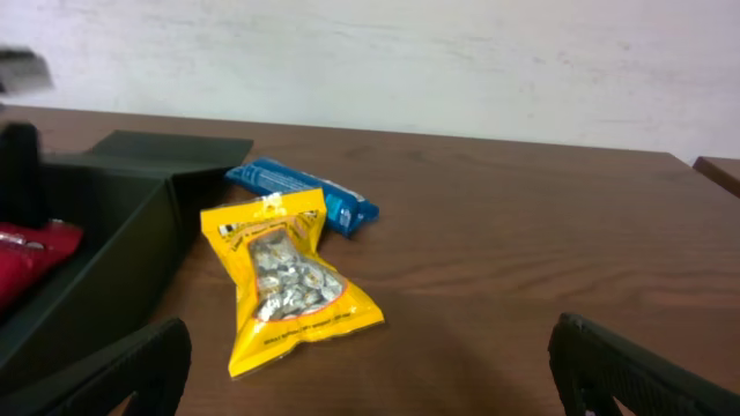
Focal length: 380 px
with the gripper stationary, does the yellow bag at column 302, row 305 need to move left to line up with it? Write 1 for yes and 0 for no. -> 0
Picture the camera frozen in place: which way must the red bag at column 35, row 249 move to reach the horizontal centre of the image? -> Right
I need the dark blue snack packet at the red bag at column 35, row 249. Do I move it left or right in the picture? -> Left
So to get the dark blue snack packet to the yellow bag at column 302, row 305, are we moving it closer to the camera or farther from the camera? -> Closer
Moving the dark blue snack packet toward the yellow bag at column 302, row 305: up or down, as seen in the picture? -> Down
